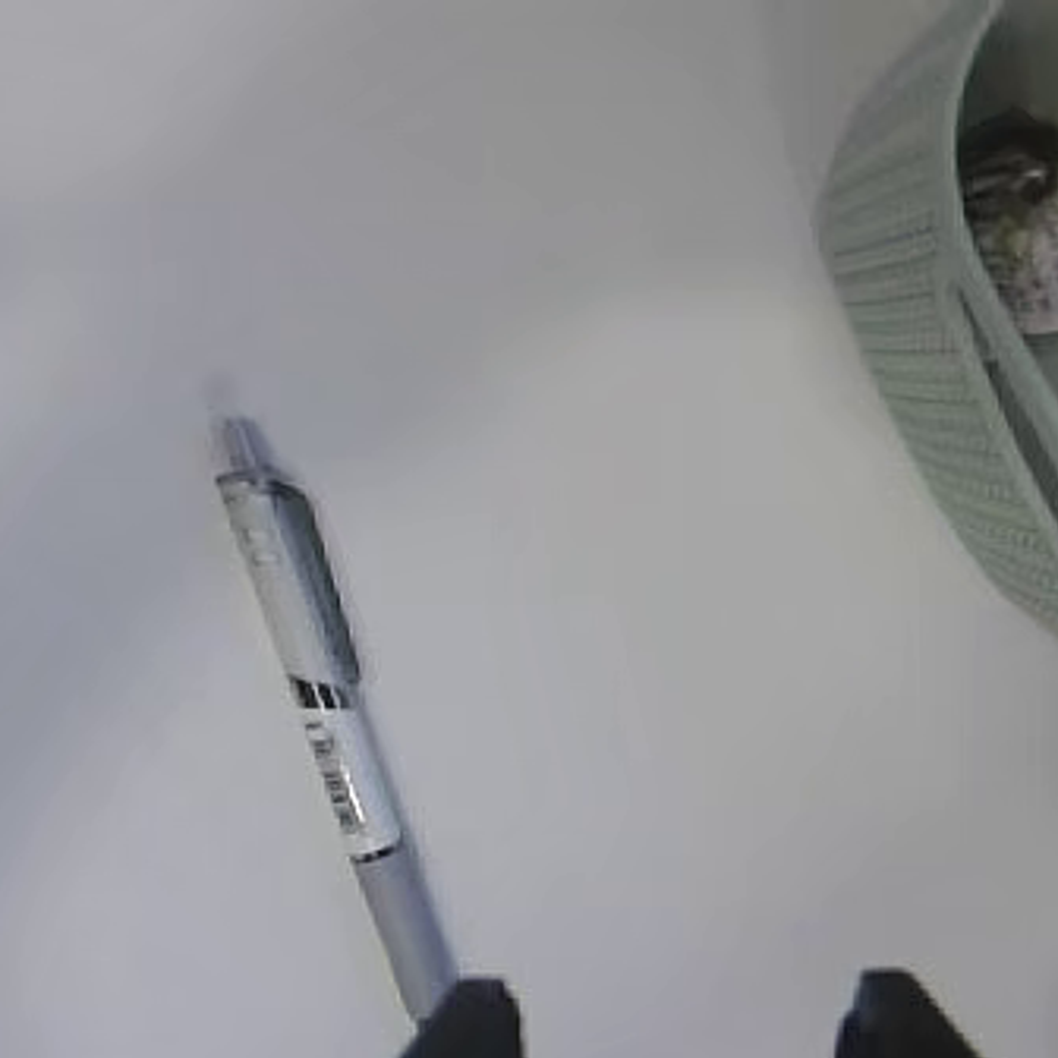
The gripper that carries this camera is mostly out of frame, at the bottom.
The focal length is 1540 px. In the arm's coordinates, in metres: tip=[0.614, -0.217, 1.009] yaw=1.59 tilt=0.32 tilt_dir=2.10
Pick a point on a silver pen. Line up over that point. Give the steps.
Silver pen: pixel (275, 521)
Where the gripper would land: (361, 544)
Offset right in the picture: about -0.017 m
Offset up in the picture: about 0.007 m
Picture right, in the arm's axes = (cos(yaw), sin(yaw)) = (cos(1.59), sin(1.59)) = (-0.019, 1.000)
Picture up, in the arm's axes = (-sin(yaw), cos(yaw)) = (-1.000, -0.019)
Move = offset right * picture right + offset up * picture up = -0.017 * (-0.019, 1.000) + 0.007 * (-1.000, -0.019) = (-0.007, -0.017) m
New position = tip + move = (0.614, -0.217) + (-0.007, -0.017) = (0.607, -0.234) m
Length of the move = sqrt((-0.007)^2 + (-0.017)^2) = 0.018 m
Lined up before the move (within 0.02 m)? 0.018 < 0.02, so yes
